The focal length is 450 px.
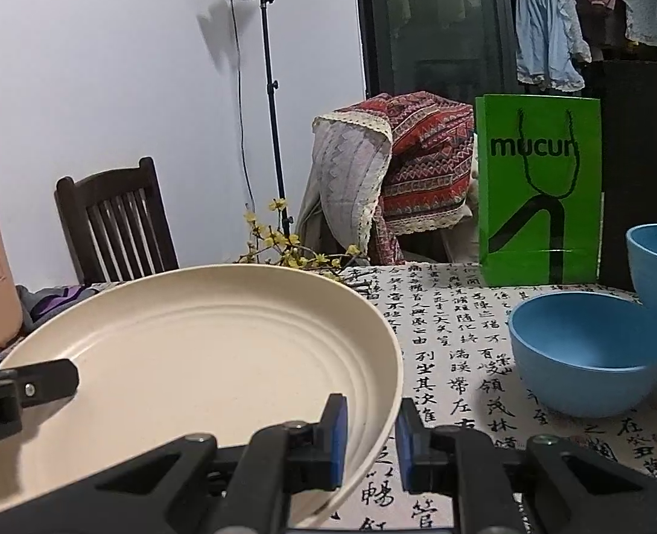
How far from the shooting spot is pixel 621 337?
360 mm

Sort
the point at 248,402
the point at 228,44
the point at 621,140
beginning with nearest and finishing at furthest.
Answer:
the point at 248,402 < the point at 621,140 < the point at 228,44

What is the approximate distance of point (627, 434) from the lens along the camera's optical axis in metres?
0.286

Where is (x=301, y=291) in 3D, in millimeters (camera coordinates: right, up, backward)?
(-13, -12, -214)

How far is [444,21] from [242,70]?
967 mm

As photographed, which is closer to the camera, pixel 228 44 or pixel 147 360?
pixel 147 360

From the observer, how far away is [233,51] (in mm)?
1816

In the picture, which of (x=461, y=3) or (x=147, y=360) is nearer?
(x=147, y=360)

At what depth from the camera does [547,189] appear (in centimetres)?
56.1

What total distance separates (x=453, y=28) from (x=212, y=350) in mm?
2131

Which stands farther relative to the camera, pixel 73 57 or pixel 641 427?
pixel 73 57

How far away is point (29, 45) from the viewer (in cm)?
78.8

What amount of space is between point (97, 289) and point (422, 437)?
87.2cm

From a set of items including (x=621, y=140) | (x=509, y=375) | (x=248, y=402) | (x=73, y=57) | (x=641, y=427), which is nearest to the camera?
(x=248, y=402)

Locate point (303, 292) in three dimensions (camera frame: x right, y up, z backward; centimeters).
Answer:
(-1.2, -1.2, -21.4)

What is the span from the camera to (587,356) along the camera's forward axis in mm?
380

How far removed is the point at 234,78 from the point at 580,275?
1763mm

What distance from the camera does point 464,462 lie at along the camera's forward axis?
0.077 meters

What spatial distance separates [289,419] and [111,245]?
1.105 metres

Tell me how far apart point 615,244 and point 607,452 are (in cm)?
38.3

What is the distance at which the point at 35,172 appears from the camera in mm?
861

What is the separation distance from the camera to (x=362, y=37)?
1.856 m

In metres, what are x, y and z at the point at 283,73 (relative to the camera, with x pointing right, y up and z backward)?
(-0.204, 0.821, -1.784)
